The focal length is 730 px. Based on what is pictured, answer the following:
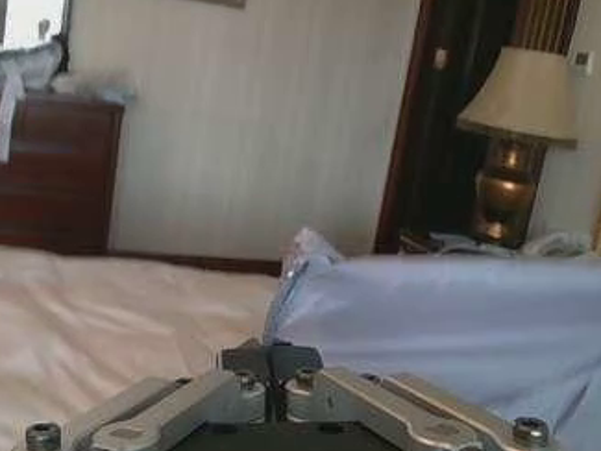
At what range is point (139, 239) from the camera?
12.263ft

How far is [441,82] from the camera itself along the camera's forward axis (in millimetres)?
3984

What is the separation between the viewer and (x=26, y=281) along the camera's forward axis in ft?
4.941

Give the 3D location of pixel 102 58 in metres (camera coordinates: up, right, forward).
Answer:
(0.814, -0.960, 3.433)

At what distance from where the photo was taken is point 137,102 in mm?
3553

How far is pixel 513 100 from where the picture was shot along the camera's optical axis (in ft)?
8.790

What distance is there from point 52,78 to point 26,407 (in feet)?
7.607

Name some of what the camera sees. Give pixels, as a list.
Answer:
- clothes (553, 370)

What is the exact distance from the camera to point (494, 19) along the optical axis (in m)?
3.813

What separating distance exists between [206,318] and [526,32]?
7.343 feet

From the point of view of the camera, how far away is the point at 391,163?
411.2 cm

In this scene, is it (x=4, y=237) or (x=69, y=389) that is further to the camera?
(x=4, y=237)

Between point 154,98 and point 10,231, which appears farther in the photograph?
point 154,98

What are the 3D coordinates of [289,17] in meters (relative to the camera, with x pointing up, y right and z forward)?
(1.075, -0.061, 3.732)

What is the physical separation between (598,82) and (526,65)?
30.8cm

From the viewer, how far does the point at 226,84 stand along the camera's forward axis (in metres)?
3.701

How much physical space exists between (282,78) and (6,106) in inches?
58.72

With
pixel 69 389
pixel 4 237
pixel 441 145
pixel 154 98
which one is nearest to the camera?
pixel 69 389
